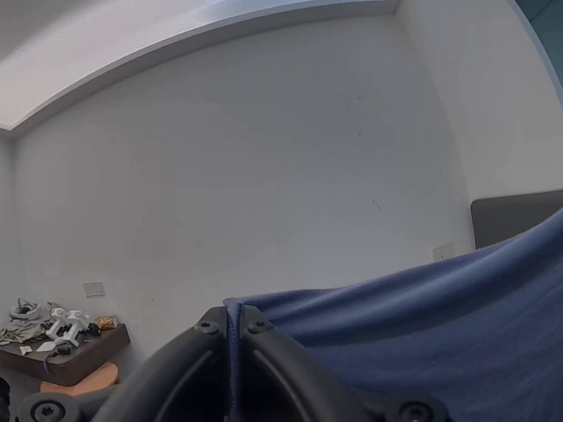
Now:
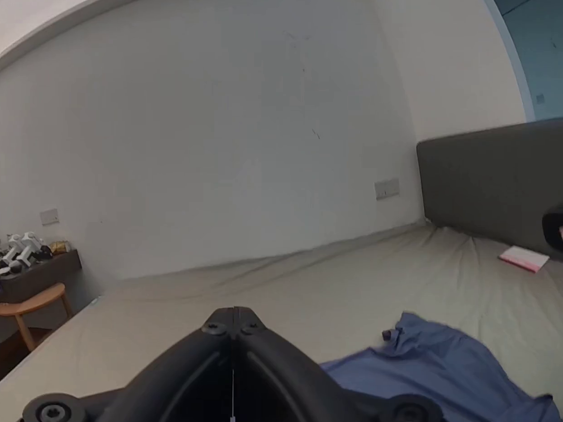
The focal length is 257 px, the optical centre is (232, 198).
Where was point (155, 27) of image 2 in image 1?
[200, 91]
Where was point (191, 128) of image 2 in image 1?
[247, 205]
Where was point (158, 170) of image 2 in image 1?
[213, 249]
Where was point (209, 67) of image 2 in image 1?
[262, 137]
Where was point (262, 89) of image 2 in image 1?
[320, 161]
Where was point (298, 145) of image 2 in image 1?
[358, 219]
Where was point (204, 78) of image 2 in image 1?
[258, 150]
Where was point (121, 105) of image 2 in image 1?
[169, 179]
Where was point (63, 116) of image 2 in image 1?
[104, 185]
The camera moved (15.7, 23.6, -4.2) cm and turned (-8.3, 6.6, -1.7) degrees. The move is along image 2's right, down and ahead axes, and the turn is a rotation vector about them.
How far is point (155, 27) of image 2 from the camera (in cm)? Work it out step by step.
In image 1: (200, 91)
Lens distortion: too large to triangulate
Depth ≈ 137.6 cm
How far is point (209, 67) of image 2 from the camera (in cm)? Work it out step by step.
In image 1: (262, 137)
Lens distortion: too large to triangulate
Depth ≈ 138.1 cm
